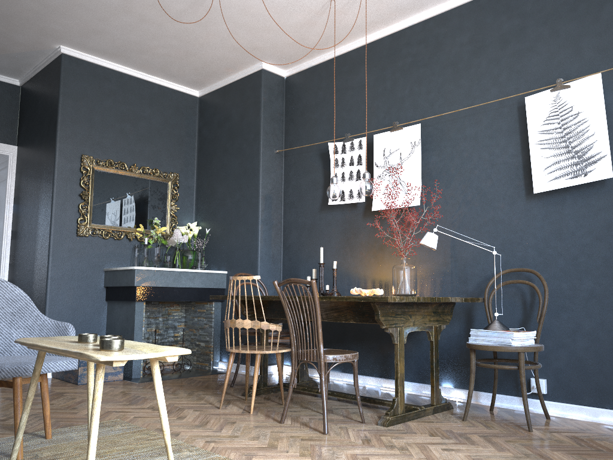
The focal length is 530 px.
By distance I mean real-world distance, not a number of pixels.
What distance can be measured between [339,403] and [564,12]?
3.00m

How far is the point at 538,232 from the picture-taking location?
3497mm

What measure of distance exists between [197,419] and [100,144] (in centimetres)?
313

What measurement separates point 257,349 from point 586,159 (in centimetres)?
237

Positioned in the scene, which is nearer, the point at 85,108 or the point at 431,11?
the point at 431,11

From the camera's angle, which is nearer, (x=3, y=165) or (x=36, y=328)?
(x=36, y=328)

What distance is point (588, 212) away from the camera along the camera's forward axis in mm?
3294

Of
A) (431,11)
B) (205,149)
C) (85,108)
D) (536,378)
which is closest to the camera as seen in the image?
(536,378)

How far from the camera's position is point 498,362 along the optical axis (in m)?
3.61

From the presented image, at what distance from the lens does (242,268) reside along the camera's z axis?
5.17 m

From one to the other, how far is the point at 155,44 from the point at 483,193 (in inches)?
126

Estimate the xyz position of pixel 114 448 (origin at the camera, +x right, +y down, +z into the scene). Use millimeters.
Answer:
(-892, 978, 2468)

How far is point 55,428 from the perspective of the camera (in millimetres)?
2854

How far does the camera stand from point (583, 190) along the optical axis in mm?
3325

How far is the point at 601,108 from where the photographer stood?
321 centimetres

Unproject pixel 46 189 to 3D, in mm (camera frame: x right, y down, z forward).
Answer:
(-2392, -451, 4893)

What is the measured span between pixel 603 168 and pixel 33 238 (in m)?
4.77

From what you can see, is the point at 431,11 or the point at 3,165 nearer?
the point at 431,11

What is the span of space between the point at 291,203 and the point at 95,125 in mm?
2030

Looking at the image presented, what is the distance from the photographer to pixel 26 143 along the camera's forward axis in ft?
17.8

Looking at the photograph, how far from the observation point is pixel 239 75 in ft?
17.9

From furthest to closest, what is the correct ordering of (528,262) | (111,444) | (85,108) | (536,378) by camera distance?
1. (85,108)
2. (528,262)
3. (536,378)
4. (111,444)

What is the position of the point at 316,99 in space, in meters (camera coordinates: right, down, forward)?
(0.10, -1.32, 5.07)
